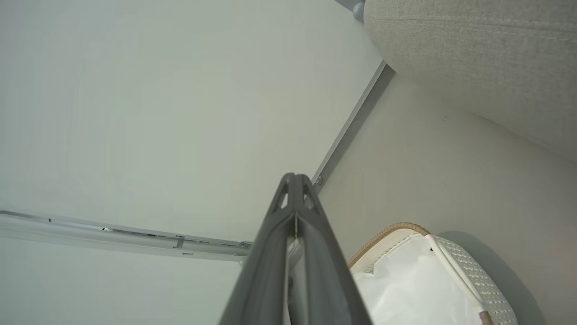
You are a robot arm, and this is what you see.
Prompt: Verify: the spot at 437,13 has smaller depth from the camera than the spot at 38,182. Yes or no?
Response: Yes.

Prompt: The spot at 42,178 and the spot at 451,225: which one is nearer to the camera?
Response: The spot at 451,225.

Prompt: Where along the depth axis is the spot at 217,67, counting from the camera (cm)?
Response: Approx. 59.9 centimeters.

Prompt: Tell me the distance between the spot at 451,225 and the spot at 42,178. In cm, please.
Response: Approx. 113.3 centimeters.

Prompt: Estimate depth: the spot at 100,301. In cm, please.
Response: Approx. 58.6 centimeters.

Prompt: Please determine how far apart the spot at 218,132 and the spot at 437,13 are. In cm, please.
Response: Approx. 61.1 centimeters.

